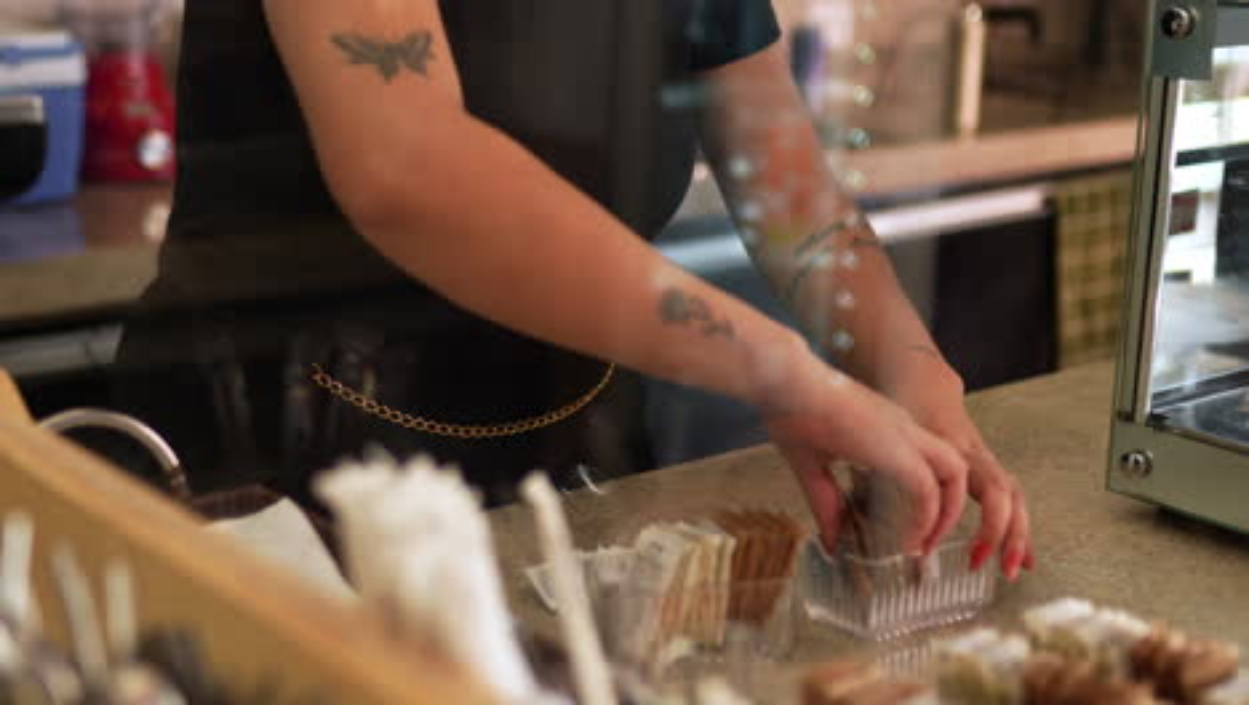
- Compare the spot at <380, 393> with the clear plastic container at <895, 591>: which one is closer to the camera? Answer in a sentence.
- Looking at the spot at <380, 393> and the clear plastic container at <895, 591>, what sits nearer the lens is the clear plastic container at <895, 591>.
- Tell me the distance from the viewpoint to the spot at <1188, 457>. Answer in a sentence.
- The estimated depth of the spot at <1188, 457> from the camera is 5.4 feet.
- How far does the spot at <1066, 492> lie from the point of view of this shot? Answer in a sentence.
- Measured from the camera, the spot at <1066, 492> is 5.7 feet away.
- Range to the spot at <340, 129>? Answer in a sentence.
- The estimated depth of the spot at <340, 129> from the camera is 4.6 feet.
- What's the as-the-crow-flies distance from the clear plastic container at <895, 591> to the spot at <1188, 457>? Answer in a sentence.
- The real-world distance between the clear plastic container at <895, 591> and the spot at <1188, 457> is approximately 1.0 feet.
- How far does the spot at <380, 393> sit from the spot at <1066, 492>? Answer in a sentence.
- A string stretched from the spot at <1066, 492> to the spot at <380, 393> would measure 1.7 feet.
